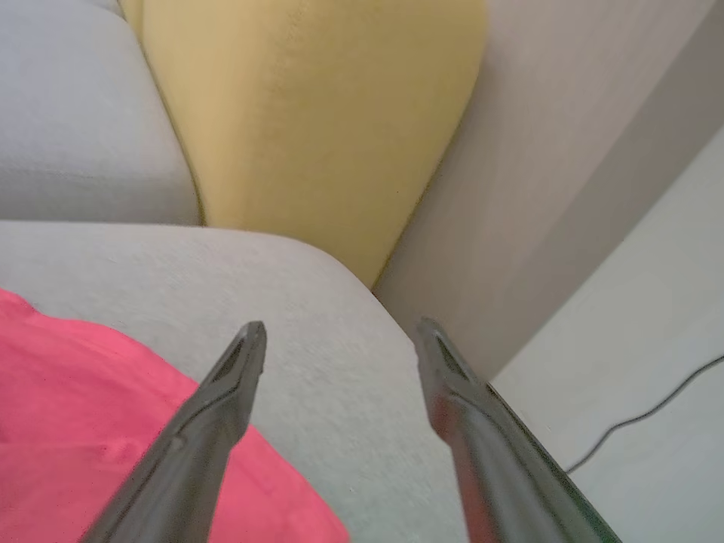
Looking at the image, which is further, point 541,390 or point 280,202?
point 541,390

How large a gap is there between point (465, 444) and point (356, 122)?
0.449m

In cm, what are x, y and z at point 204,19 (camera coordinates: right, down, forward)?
(-20.2, -32.2, 48.1)

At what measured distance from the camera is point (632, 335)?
60.9cm

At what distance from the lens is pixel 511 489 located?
58 mm

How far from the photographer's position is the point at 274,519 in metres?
0.160

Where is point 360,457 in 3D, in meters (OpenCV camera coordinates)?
(-0.001, 0.107, 0.206)

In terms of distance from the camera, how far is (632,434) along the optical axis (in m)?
0.604

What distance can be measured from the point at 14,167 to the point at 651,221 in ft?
2.726

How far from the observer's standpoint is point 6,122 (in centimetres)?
37.7

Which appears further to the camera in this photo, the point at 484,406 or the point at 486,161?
the point at 486,161

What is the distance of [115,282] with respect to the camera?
237 millimetres

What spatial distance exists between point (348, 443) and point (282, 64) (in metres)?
0.373

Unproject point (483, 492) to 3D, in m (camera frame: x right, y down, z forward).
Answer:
(0.021, 0.037, 0.061)

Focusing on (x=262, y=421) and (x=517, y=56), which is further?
(x=517, y=56)

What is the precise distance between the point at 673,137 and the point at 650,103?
0.112 meters

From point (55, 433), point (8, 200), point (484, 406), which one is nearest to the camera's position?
point (484, 406)

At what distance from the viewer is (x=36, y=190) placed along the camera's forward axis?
380 mm

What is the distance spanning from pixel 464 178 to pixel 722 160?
340mm

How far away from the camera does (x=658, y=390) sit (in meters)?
0.578

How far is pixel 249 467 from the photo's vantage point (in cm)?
17.4

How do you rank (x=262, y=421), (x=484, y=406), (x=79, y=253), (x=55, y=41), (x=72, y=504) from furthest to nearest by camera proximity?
(x=55, y=41) → (x=79, y=253) → (x=262, y=421) → (x=72, y=504) → (x=484, y=406)

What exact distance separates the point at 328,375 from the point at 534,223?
0.365 metres
